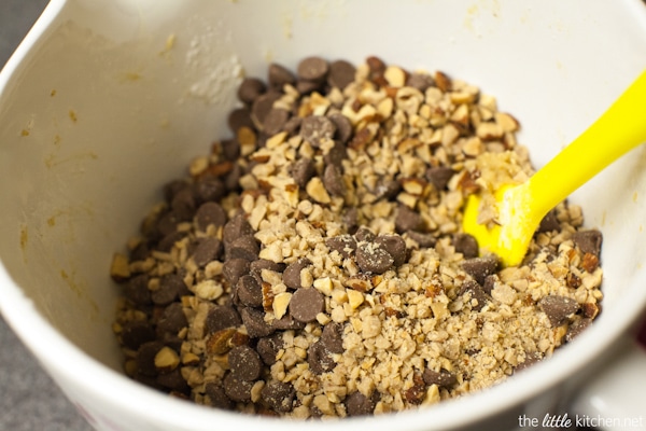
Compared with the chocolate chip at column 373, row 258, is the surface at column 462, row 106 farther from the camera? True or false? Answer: True
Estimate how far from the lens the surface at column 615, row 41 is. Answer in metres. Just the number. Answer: 0.292
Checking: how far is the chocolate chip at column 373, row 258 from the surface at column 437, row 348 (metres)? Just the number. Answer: 0.032
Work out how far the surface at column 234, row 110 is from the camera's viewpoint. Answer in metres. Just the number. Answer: 0.360
